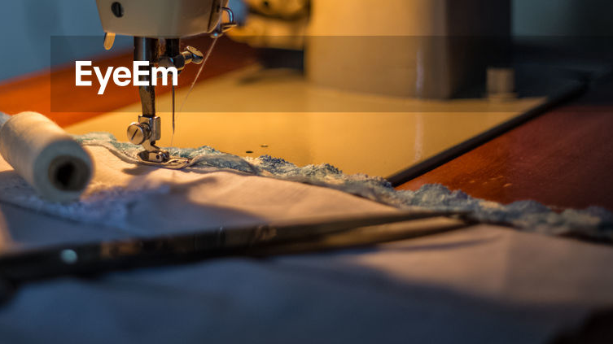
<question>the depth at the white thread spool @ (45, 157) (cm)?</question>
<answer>Approximately 56.9 centimeters</answer>
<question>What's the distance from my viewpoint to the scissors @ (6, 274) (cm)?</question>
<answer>Approximately 48.4 centimeters</answer>
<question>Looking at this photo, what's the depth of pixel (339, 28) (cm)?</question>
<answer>Approximately 80.6 centimeters</answer>
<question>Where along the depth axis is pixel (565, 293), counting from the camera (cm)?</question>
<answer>Approximately 48.3 centimeters</answer>
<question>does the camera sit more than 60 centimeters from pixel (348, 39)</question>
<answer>Yes</answer>
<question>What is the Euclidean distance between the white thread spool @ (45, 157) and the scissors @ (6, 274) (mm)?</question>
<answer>Approximately 92 millimeters</answer>
